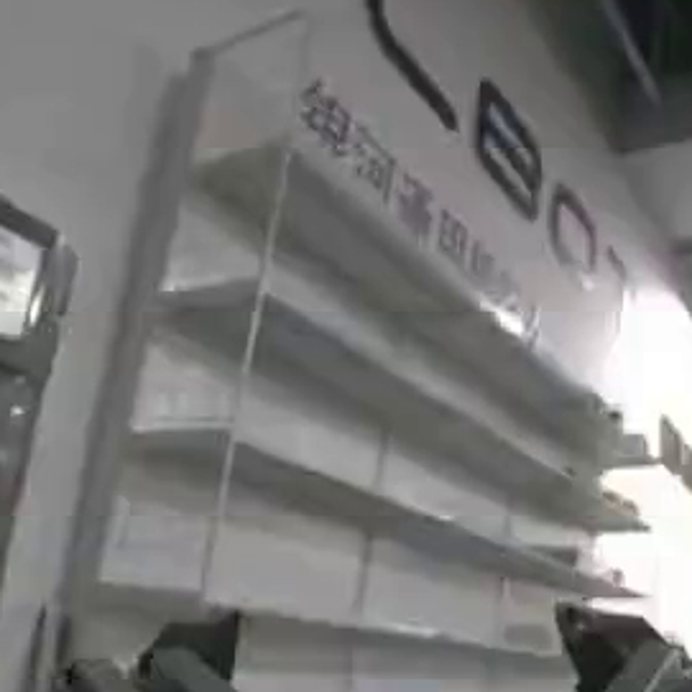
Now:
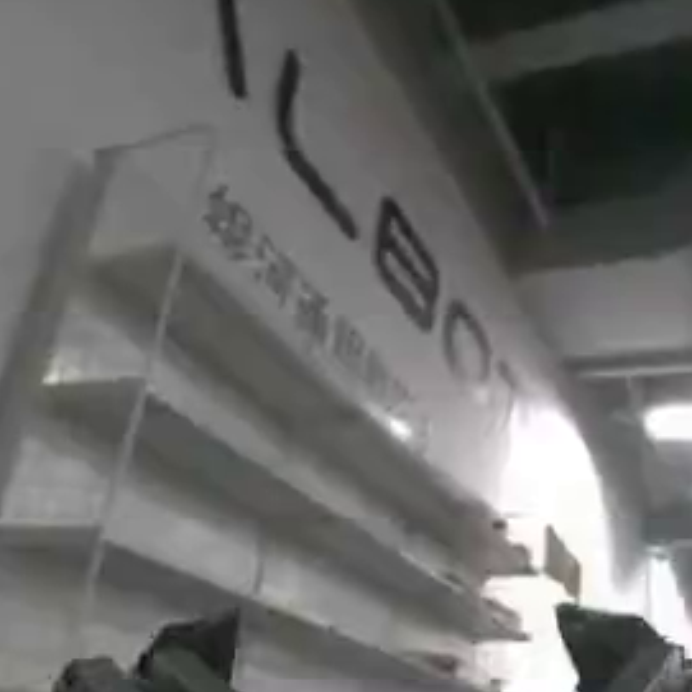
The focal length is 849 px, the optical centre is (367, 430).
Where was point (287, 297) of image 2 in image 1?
[389, 192]
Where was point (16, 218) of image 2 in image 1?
[122, 128]
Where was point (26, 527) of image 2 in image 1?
[161, 430]
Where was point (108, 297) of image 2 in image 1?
[217, 201]
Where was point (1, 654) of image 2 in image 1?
[146, 554]
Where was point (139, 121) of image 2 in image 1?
[231, 17]
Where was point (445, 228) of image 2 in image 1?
[547, 108]
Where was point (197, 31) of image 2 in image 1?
out of view
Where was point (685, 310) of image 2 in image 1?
out of view
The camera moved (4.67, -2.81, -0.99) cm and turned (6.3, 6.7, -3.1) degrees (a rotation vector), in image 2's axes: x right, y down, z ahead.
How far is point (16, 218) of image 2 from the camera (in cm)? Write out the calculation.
Match in image 1: (122, 128)
Lens distortion: small
Corrected for the turn = (122, 128) rotated by (-6.3, -6.7, 3.1) degrees = (35, 204)
Shift in x = 35 − 16 = 19 px
Pixels from centre = 35 − 367 = -332 px
Depth = (focal length × move right − pixels from centre × move ahead) ÷ shift = (849 × 4.67 − (-332) × (-0.99)) ÷ 19 = (3964.83 − 328.68) ÷ 19 = 3636.15 ÷ 19 = 191.4 cm
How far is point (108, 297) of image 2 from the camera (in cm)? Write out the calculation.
Match in image 1: (217, 201)
Lens distortion: small
Corrected for the turn = (217, 201) rotated by (-6.3, -6.7, 3.1) degrees = (127, 284)
Shift in x = 127 − 108 = 19 px
Pixels from centre = 127 − 367 = -240 px
Depth = (focal length × move right − pixels from centre × move ahead) ÷ shift = (849 × 4.67 − (-240) × (-0.99)) ÷ 19 = (3964.83 − 237.6) ÷ 19 = 3727.23 ÷ 19 = 196.2 cm
